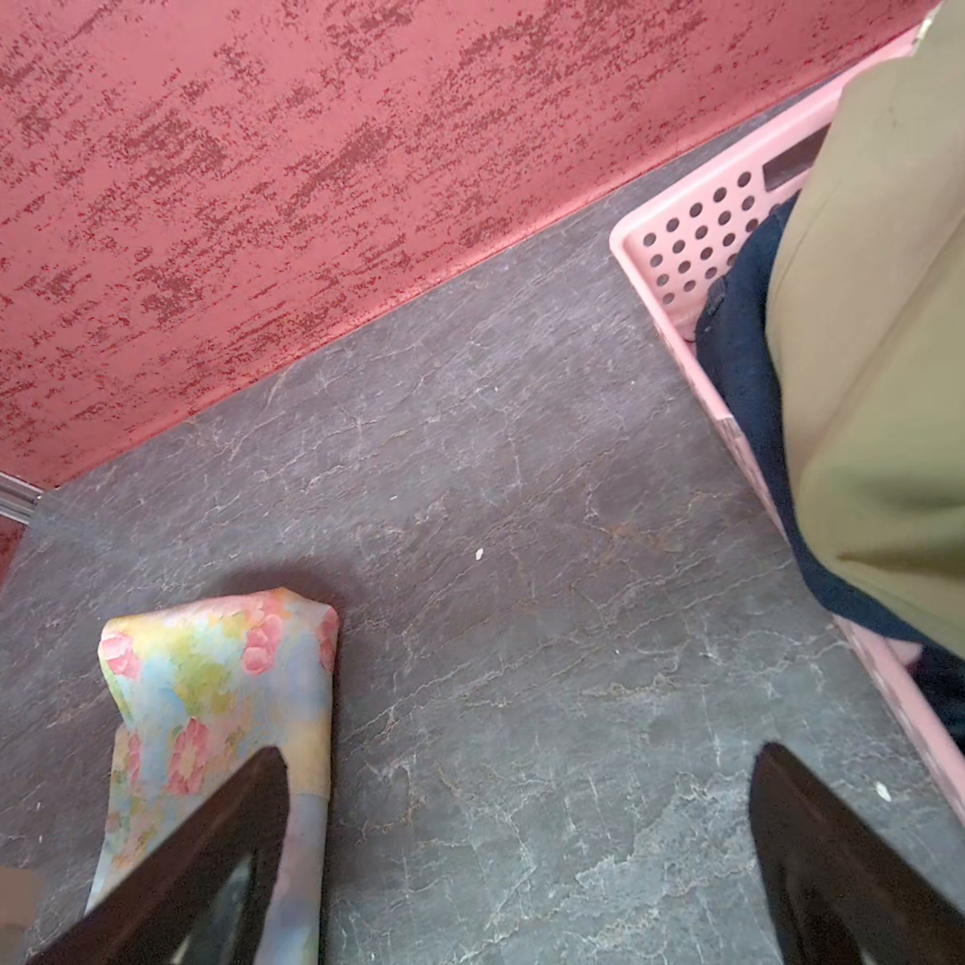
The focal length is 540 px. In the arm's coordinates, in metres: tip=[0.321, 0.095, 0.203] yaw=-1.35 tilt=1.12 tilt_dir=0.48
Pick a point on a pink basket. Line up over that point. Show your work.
Pink basket: at (678, 239)
Going straight down, the gripper lands at: (721, 831)
Error right in the picture ≈ 0.044 m, ignoring height (the point only appears left of the landing spot because of the viewpoint)
Error up in the picture ≈ 0.281 m
Picture right, in the arm's axes = (cos(yaw), sin(yaw)) = (cos(-1.35), sin(-1.35)) = (0.219, -0.976)
Picture up, in the arm's axes = (-sin(yaw), cos(yaw)) = (0.976, 0.219)
Move = error right · picture right + error up · picture up = 0.044 · (0.219, -0.976) + 0.281 · (0.976, 0.219) = (0.284, 0.019) m
Target = tip + move = (0.321, 0.095) + (0.284, 0.019) = (0.605, 0.114) m
Distance to move = √(0.284² + 0.019²) = 0.285 m
Lined up to begin with (within 0.02 m)? 0.285 ≥ 0.02, so no
